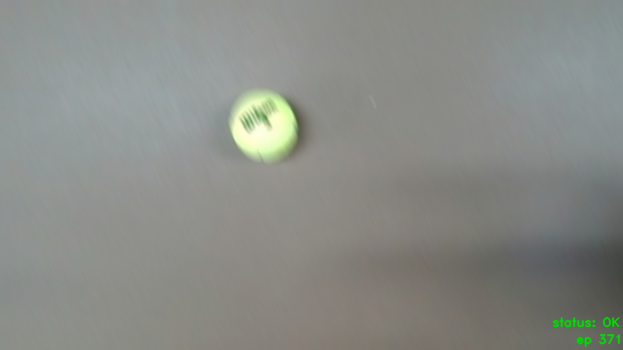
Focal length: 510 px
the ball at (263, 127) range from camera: 0.51 metres
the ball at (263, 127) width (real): 0.07 metres
